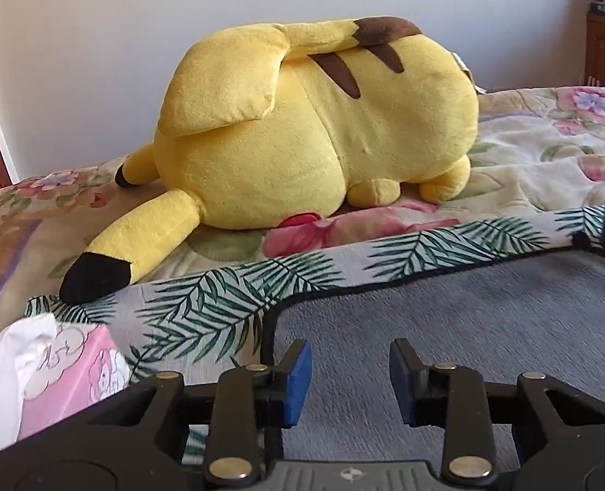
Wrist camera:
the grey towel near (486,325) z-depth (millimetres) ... 251
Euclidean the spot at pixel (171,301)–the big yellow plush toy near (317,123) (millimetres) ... 231
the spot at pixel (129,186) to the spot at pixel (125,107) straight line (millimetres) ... 952
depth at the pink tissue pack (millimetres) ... 205
